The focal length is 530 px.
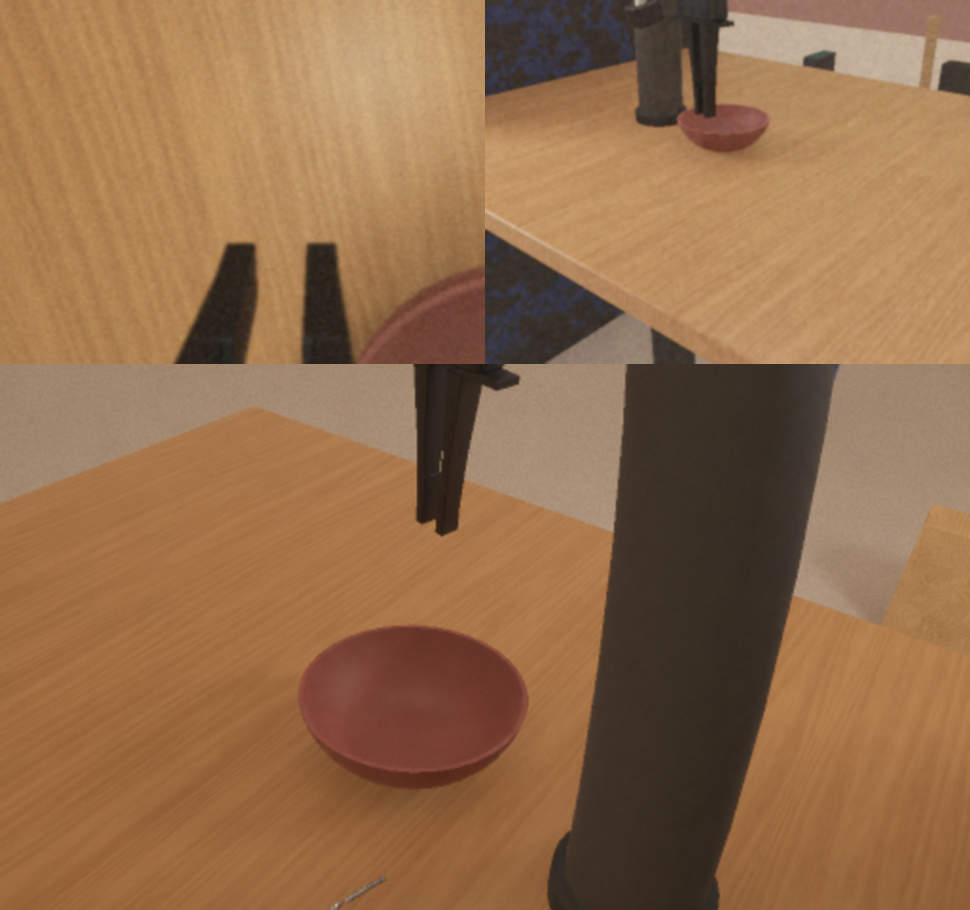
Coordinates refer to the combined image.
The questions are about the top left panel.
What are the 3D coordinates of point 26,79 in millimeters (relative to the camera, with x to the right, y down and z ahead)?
(-87, -43, 226)

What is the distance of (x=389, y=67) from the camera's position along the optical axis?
0.200 metres

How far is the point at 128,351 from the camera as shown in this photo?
26.7 cm

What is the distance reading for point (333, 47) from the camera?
0.201 m

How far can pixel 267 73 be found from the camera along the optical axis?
0.209 meters

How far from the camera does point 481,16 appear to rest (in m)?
0.187

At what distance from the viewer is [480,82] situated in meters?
0.196

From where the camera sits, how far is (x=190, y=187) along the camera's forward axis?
232 millimetres

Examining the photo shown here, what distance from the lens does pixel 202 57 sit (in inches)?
8.30

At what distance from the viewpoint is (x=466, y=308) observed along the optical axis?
0.226 metres
